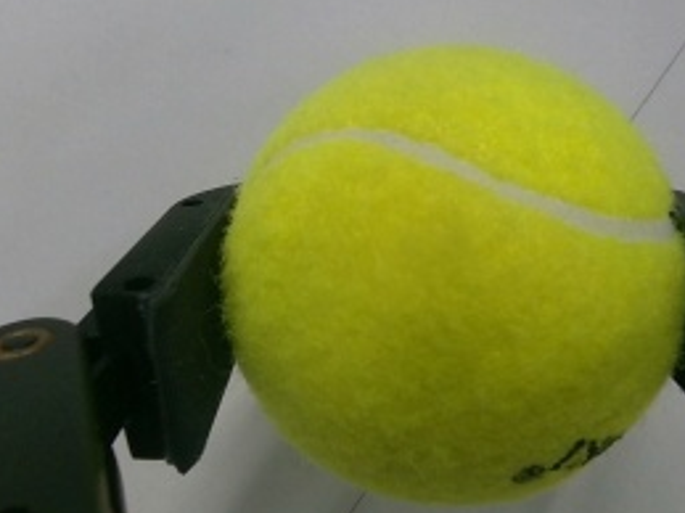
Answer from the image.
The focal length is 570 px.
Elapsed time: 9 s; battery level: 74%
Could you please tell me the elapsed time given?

9 s

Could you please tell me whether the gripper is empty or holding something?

Holding something

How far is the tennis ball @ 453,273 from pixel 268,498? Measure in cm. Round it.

8 centimetres

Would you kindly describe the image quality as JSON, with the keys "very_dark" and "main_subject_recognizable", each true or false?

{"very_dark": false, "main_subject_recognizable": true}

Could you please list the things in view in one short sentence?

A yellow-green tennis ball and dark gripper fingers are in view against a pale grey surface.

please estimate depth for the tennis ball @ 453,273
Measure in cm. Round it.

7 centimetres

